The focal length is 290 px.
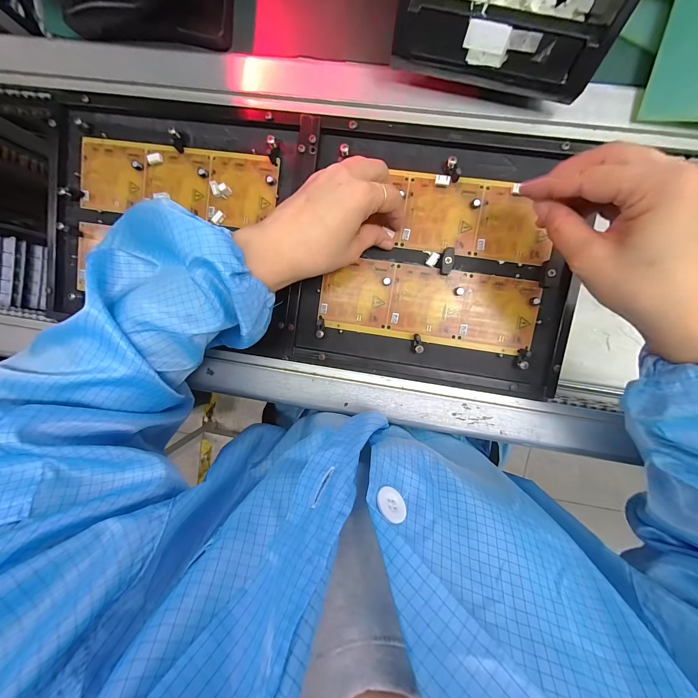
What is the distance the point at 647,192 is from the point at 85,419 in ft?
1.16

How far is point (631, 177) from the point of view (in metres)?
0.17

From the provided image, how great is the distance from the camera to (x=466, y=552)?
16.7cm

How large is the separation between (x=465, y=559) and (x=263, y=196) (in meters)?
0.34

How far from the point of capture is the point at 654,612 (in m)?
0.18

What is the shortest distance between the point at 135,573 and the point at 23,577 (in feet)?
0.14

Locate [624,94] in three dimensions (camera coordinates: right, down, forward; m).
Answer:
(0.238, -0.220, 0.254)

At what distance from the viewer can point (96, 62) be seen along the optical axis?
36.7 centimetres

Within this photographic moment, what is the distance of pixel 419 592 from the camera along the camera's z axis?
0.429 feet

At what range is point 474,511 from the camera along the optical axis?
0.18 m

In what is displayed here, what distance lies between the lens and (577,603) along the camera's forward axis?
15.8 cm

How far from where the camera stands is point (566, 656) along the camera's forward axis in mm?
138

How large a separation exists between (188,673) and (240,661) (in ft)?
0.07

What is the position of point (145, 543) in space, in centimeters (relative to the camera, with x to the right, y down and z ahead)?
(-10.8, 10.3, 15.5)

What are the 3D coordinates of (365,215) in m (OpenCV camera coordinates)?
(0.012, -0.101, 0.222)

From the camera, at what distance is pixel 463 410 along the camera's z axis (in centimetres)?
29.5

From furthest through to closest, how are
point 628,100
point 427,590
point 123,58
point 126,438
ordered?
point 123,58
point 628,100
point 126,438
point 427,590

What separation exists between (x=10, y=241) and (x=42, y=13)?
333 millimetres

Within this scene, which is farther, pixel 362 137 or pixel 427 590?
pixel 362 137

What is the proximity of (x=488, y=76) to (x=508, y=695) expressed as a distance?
376 mm

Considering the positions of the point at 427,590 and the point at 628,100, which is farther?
the point at 628,100

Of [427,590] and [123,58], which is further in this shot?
[123,58]

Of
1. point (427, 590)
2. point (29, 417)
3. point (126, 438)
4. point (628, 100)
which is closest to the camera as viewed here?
point (427, 590)
